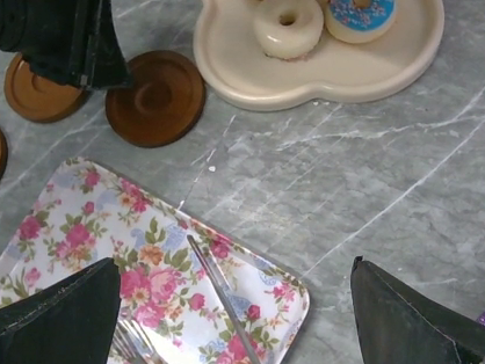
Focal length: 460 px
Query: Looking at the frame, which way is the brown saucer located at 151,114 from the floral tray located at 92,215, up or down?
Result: Up
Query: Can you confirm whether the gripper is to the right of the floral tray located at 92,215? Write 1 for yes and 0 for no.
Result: 1
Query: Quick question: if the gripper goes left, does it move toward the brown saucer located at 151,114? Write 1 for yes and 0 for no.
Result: 1
